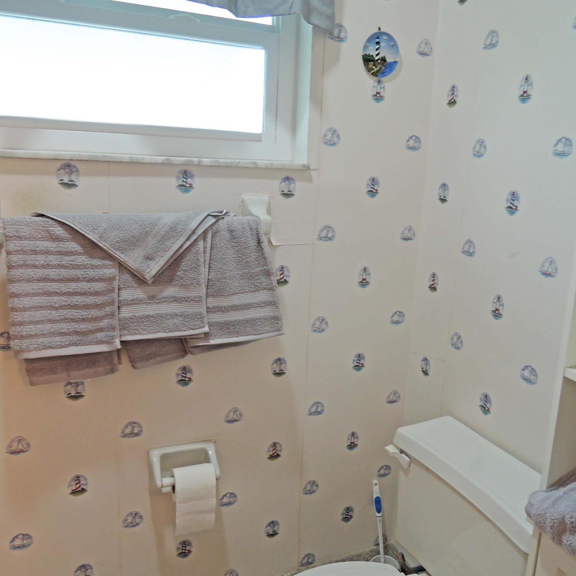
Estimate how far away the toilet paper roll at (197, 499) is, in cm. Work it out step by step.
Opposite edges: (194, 464), (197, 532)
Actual size ≈ 17.8 cm
Size in the image = √((197 − 194)² + (532 − 464)²) = 68 px
Focal length ≈ 540 px
Distance = focal length × actual size / size in the image = 540 × 17.8 / 68 = 141.4 cm
